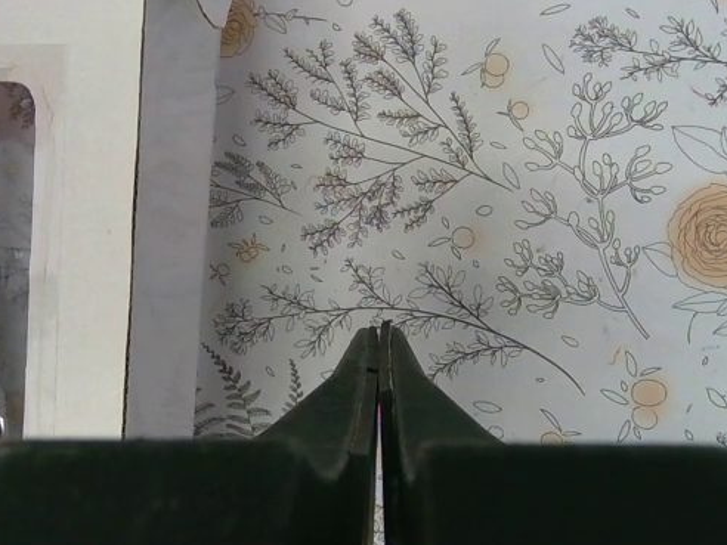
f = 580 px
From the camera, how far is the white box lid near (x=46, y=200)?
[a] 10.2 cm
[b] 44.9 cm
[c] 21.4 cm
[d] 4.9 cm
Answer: c
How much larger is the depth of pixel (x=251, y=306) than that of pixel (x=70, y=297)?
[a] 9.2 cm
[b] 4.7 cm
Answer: b
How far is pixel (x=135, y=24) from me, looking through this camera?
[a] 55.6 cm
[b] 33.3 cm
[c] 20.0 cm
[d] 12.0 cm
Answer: c
